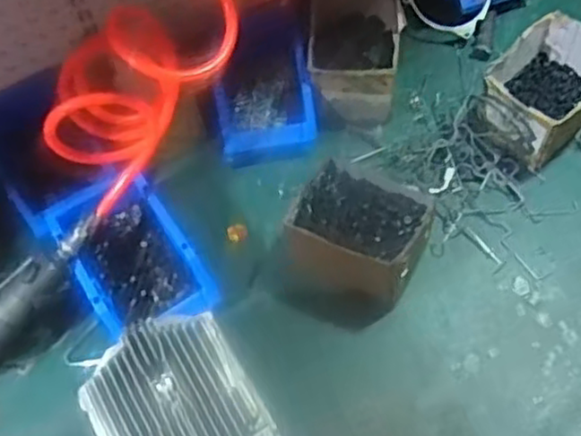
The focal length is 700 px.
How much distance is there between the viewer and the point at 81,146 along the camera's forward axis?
0.723 m

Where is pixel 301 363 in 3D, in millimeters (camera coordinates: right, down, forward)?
(13, 158, 764)

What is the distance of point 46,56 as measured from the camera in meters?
0.886

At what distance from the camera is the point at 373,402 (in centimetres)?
74.0

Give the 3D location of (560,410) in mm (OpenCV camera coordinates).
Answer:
(282, 200, 714)

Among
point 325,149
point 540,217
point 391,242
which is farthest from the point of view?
point 325,149

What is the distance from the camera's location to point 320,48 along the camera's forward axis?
35.43 inches

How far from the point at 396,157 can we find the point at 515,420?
0.338m

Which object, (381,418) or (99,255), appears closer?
(381,418)

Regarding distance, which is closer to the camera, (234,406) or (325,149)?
(234,406)

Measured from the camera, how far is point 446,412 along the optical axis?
72.1cm

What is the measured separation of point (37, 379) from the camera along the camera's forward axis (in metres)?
0.786

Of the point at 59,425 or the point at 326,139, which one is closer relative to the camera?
the point at 59,425

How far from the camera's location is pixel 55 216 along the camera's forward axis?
2.613 feet

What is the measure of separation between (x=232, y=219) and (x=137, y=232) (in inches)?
4.41

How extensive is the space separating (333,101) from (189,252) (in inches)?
10.39

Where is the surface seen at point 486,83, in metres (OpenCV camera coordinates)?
(0.228, -0.156, 0.798)

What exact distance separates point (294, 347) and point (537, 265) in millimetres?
291

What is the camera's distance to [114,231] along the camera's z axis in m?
0.830

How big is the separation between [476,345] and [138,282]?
1.254 feet

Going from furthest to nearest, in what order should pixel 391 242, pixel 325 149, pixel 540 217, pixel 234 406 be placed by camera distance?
pixel 325 149 → pixel 540 217 → pixel 391 242 → pixel 234 406

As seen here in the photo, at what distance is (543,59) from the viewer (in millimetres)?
883

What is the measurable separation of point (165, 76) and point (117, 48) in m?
0.052
